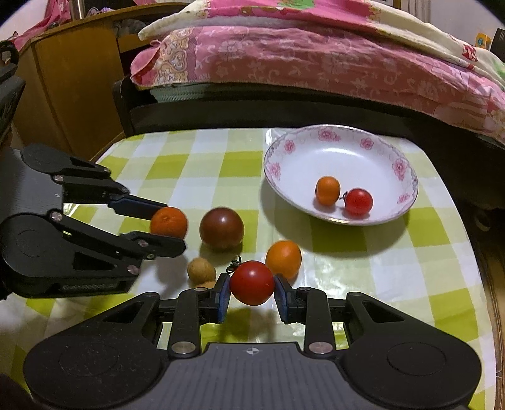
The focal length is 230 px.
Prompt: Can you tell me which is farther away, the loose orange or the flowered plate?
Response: flowered plate

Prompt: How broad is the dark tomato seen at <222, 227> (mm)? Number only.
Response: 43

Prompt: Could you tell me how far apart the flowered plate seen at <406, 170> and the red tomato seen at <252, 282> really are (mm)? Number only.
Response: 235

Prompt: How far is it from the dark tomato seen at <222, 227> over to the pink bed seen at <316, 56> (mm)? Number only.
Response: 288

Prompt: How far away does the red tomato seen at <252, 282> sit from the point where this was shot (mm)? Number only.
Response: 132

